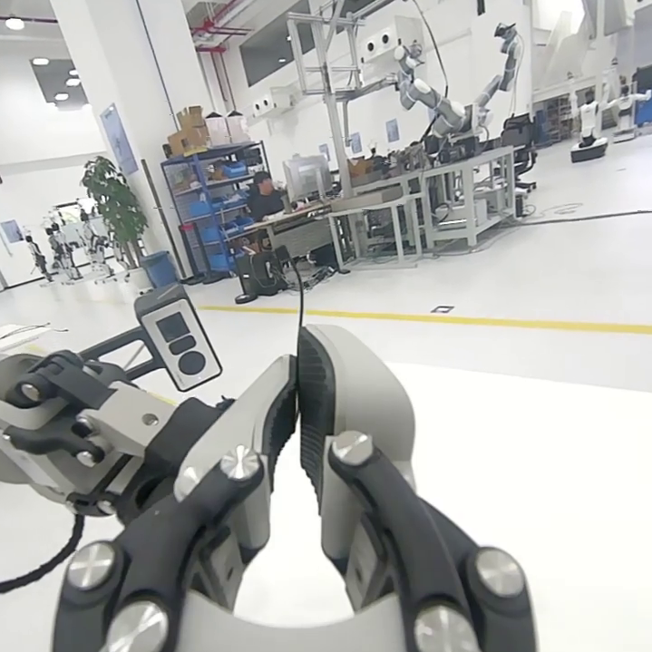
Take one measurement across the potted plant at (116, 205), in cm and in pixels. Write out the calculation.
True span ≈ 123.5 cm
Endpoints: (91, 160), (139, 245)
Span in pixels = √((139 − 91)² + (245 − 160)²) = 98 px
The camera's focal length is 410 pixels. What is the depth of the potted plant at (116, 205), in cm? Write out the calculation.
Distance from the camera = focal length × true span ÷ span in pixels = 410 × 123.5 ÷ 98 = 516.7 cm
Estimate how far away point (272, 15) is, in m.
6.17
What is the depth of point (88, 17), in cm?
445.2
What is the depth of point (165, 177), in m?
5.13
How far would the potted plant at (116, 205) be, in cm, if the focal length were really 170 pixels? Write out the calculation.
Distance from the camera = focal length × true span ÷ span in pixels = 170 × 123.5 ÷ 98 = 214.2 cm
